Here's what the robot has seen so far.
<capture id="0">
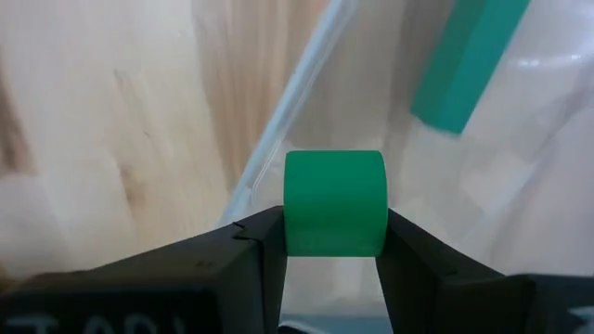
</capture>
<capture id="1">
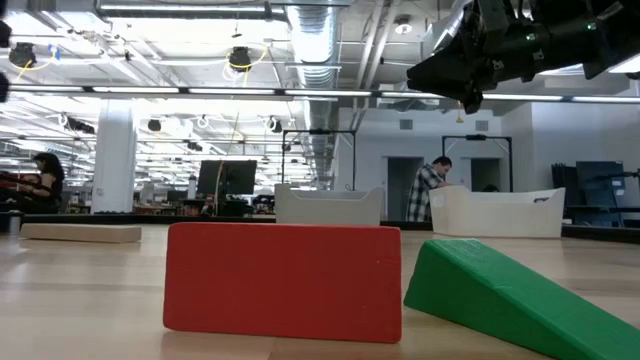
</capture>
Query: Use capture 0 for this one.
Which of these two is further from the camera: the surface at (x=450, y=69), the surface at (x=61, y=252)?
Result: surface at (x=61, y=252)
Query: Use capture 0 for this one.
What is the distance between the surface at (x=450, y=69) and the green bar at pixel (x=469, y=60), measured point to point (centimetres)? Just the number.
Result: 0.7
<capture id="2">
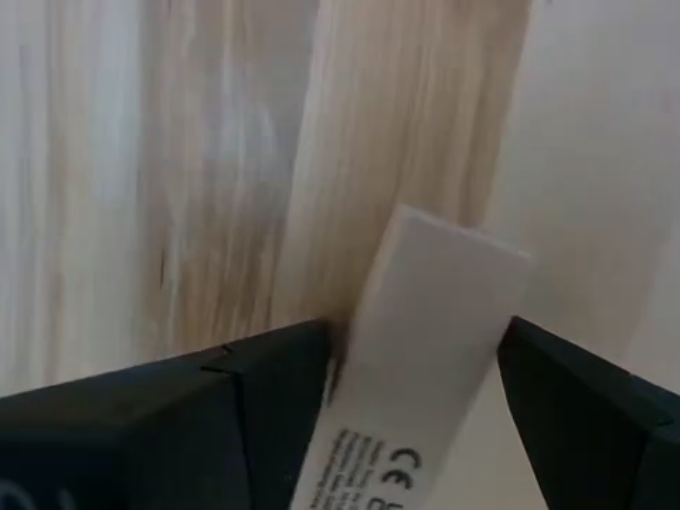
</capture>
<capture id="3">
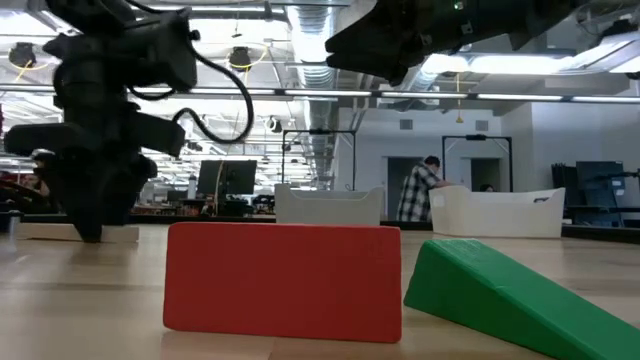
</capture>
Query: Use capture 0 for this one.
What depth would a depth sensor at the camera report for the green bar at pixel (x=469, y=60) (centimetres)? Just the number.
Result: 11.2
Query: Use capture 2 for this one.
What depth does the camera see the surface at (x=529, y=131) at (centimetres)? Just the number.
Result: 9.4
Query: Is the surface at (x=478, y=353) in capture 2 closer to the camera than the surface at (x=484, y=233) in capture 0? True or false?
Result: True
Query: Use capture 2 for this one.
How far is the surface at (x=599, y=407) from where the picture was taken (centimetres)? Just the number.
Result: 6.4
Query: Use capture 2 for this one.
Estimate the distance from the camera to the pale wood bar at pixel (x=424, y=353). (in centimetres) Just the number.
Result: 9.4
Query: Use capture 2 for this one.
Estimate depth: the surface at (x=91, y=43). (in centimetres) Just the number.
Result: 9.3
